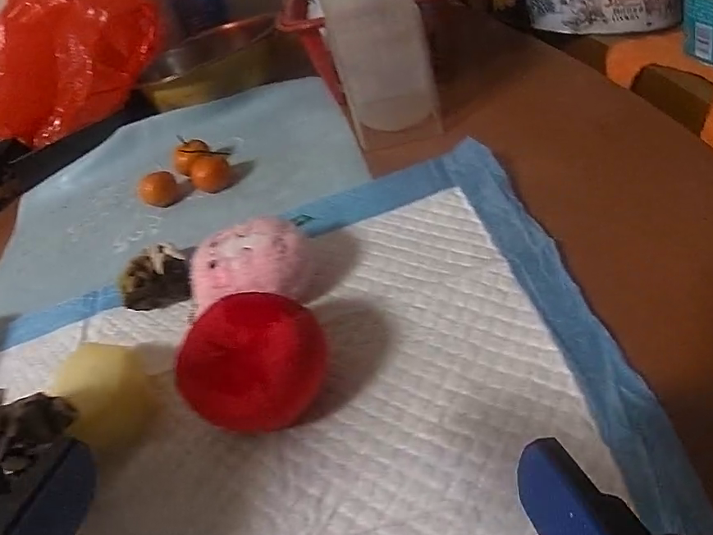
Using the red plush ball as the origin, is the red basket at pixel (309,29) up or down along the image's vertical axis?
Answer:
up
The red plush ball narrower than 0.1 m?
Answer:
Yes.
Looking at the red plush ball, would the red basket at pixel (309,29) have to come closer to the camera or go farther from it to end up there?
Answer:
closer
